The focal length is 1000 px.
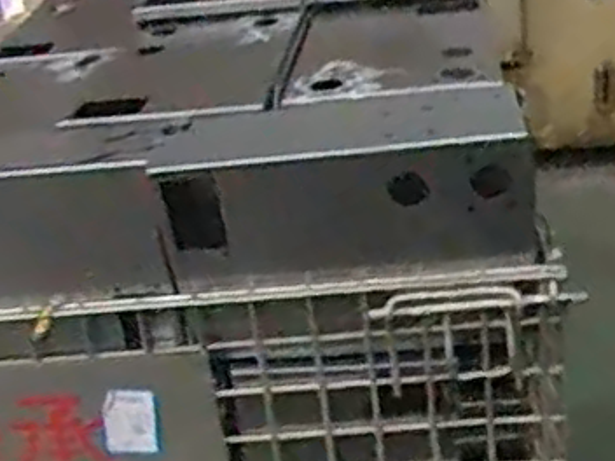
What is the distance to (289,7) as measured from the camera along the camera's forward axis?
3.779 feet

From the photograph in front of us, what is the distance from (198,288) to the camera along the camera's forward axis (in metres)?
0.847

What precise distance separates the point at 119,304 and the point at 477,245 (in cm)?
30.7

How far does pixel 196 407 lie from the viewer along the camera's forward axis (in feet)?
2.940

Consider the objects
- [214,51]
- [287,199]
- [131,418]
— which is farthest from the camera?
[214,51]

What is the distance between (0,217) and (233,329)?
8.37 inches

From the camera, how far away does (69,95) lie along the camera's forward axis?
117.0cm

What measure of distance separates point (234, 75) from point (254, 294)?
38.5cm

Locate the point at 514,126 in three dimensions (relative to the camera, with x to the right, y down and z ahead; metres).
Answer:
(0.167, -0.084, 0.801)

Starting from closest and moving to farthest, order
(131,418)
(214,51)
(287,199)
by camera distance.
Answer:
(287,199) → (131,418) → (214,51)

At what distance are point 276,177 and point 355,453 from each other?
0.918ft

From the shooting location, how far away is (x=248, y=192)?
796 mm

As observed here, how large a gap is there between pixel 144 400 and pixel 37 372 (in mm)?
96

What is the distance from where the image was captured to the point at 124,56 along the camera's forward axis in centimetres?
112.4

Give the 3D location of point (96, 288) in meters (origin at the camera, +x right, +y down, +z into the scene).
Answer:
(-0.177, 0.049, 0.845)

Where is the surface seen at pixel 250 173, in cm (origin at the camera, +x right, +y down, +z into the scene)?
(-4.5, -4.5, 78.8)

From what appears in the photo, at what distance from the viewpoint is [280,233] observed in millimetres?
819

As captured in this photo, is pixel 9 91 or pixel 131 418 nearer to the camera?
pixel 131 418

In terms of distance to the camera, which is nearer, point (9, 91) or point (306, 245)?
point (306, 245)

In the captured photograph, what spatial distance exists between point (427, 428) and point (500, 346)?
0.107 m

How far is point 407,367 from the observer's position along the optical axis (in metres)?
0.868

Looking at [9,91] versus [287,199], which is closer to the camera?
[287,199]

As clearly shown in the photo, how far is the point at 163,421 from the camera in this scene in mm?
899
